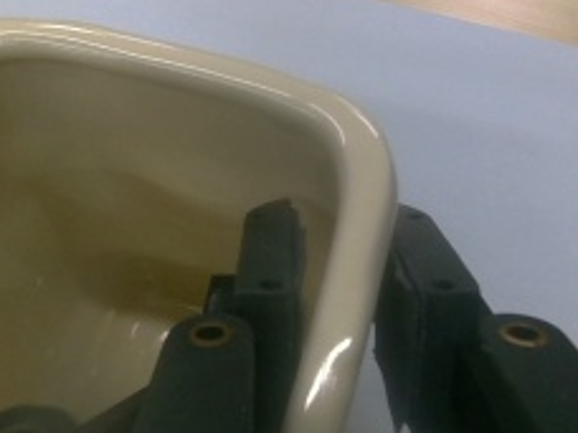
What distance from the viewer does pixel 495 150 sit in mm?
209

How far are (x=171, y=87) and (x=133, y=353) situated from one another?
0.104 meters

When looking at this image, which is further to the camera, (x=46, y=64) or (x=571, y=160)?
(x=571, y=160)

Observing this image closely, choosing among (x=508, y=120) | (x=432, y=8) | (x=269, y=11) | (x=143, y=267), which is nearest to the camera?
(x=143, y=267)

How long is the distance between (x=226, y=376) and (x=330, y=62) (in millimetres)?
183

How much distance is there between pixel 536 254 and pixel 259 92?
0.462 ft

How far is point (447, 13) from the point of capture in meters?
0.270

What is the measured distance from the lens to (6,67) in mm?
100

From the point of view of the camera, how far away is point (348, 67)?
0.225 meters

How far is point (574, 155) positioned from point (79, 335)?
187 mm

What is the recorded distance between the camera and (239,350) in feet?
0.221

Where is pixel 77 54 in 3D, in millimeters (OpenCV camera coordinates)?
(-38, -29, 97)

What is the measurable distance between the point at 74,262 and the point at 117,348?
3.3cm

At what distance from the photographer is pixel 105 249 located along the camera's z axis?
0.162 m

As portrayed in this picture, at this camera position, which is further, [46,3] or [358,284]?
[46,3]

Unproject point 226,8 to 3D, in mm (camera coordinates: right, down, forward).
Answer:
(-27, -90, 236)

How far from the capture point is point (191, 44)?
0.748 feet

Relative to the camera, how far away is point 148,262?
0.169 m

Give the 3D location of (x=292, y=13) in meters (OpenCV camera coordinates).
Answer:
(0.002, -0.087, 0.236)

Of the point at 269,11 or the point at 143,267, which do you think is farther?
the point at 269,11

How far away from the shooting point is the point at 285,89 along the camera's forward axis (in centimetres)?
8.5

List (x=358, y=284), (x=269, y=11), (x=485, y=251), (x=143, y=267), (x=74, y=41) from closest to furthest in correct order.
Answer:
(x=358, y=284) → (x=74, y=41) → (x=143, y=267) → (x=485, y=251) → (x=269, y=11)

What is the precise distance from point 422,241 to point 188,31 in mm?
176
